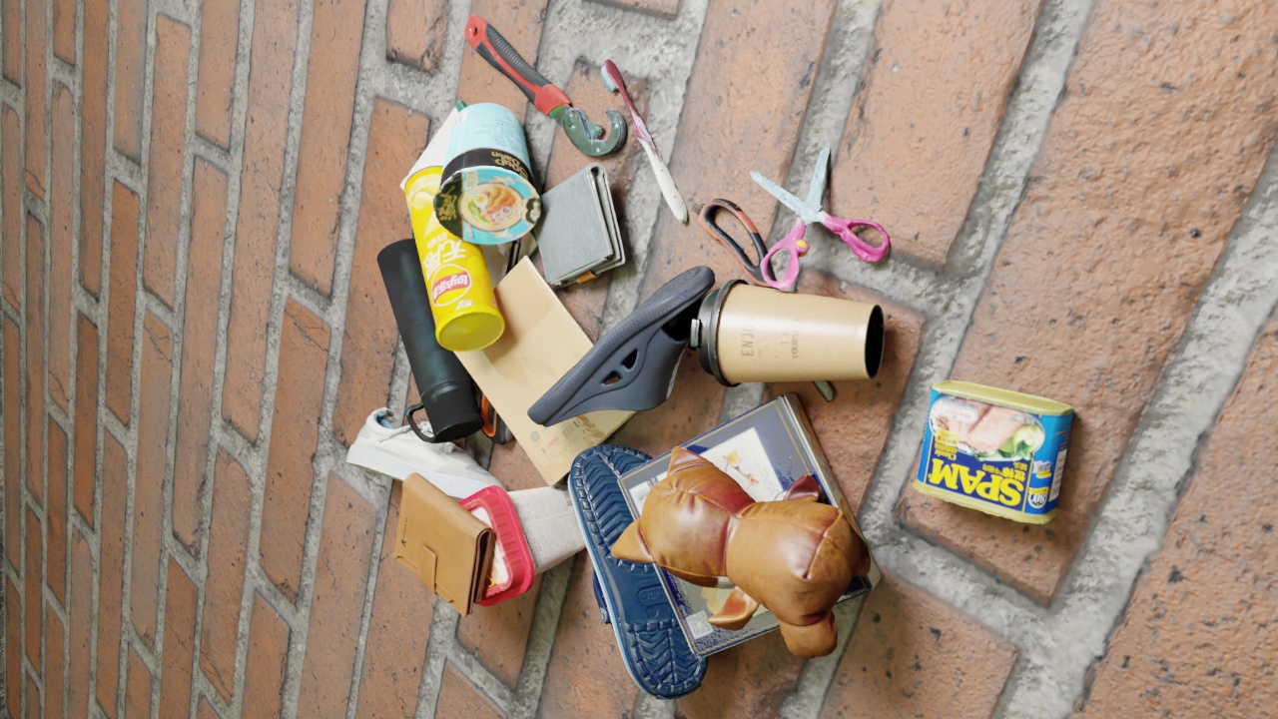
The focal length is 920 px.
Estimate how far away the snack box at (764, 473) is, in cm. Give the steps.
Opposite edges: (694, 437), (780, 628)
Actual size across the view ≈ 18.7 cm
Apparent size = √((780 − 694)² + (628 − 437)²) = 209 px
Distance = focal length × actual size ÷ apparent size = 920 × 18.7 ÷ 209 = 82.3 cm
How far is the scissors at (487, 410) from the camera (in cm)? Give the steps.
Opposite edges: (502, 259), (503, 445)
Actual size across the view ≈ 21.1 cm
Apparent size = √((503 − 502)² + (445 − 259)²) = 186 px
Distance = focal length × actual size ÷ apparent size = 920 × 21.1 ÷ 186 = 104.4 cm
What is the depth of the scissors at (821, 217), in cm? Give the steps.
Opposite edges: (761, 273), (887, 231)
Actual size across the view ≈ 10.9 cm
Apparent size = √((887 − 761)² + (273 − 231)²) = 133 px
Distance = focal length × actual size ÷ apparent size = 920 × 10.9 ÷ 133 = 75.4 cm
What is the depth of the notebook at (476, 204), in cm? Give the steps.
Opposite edges: (441, 138), (534, 249)
Actual size across the view ≈ 17.0 cm
Apparent size = √((534 − 441)² + (249 − 138)²) = 145 px
Distance = focal length × actual size ÷ apparent size = 920 × 17.0 ÷ 145 = 107.9 cm
